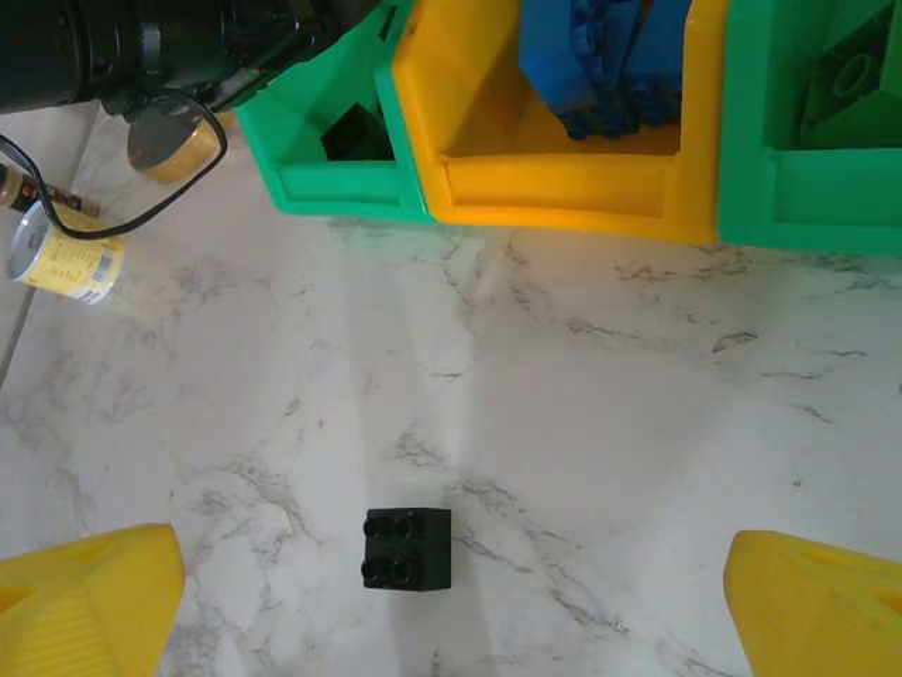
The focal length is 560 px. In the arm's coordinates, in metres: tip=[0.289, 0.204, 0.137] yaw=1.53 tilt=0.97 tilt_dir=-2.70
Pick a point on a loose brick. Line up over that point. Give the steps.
Loose brick: at (408, 547)
Where the gripper would land: (656, 563)
Error right in the image ~ -0.090 m
Error up in the image ~ 0.006 m
Image right, in the arm's axes = (cos(yaw), sin(yaw)) = (cos(1.53), sin(1.53)) = (0.041, 0.999)
Image up, in the arm's axes = (-sin(yaw), cos(yaw)) = (-0.999, 0.041)
Move = error right * image right + error up * image up = -0.090 * (0.041, 0.999) + 0.006 * (-0.999, 0.041) = (-0.010, -0.090) m
Goal = tip + move = (0.289, 0.204) + (-0.010, -0.090) = (0.279, 0.114) m
Distance to move = sqrt((-0.010)**2 + (-0.090)**2) = 0.091 m
Lined up before moving (within 0.02 m)? 0.091 >= 0.02, so no
